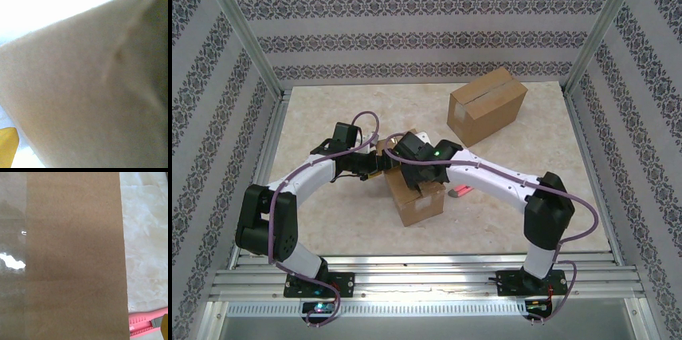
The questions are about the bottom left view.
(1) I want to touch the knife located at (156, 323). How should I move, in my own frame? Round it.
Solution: Right by 11 centimetres, then down by 11 centimetres, then forward by 10 centimetres
